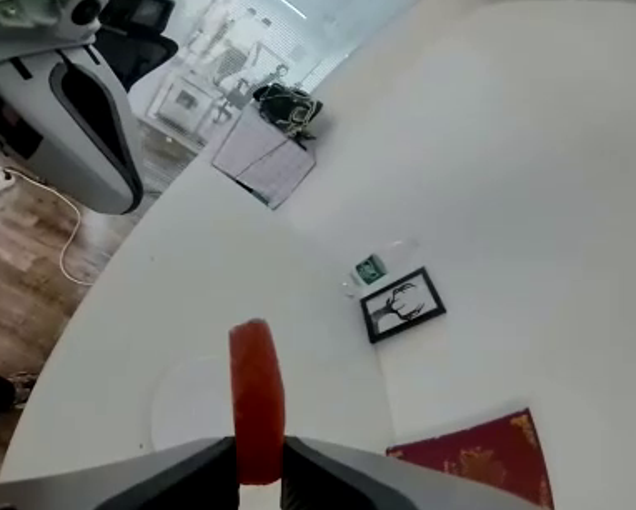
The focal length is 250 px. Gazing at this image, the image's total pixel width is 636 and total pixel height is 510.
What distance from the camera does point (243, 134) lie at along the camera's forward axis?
166.4 cm

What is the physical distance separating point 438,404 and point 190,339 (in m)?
0.49

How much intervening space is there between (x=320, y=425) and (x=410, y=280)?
48.1 centimetres

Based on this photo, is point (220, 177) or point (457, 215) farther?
point (457, 215)

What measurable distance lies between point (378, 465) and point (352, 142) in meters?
1.71

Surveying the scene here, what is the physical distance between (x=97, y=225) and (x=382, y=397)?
4.398 feet

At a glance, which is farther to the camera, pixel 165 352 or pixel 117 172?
pixel 165 352

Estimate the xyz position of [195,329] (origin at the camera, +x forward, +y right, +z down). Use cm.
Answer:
(26.3, -14.4, 8.4)

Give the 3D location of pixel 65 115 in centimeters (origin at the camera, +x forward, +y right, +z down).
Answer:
(7.5, -10.5, -7.1)

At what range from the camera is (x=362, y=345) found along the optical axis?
58.2cm

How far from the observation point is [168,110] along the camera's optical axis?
81.78 inches

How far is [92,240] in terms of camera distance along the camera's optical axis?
0.87 metres

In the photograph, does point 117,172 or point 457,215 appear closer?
point 117,172

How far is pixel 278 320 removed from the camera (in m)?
0.40

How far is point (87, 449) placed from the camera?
0.340 ft

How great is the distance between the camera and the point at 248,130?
1660 millimetres

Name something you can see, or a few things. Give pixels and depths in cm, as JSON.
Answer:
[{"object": "meat", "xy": [255, 380], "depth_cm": 8.8}]

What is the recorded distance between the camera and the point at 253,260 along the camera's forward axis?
449 millimetres
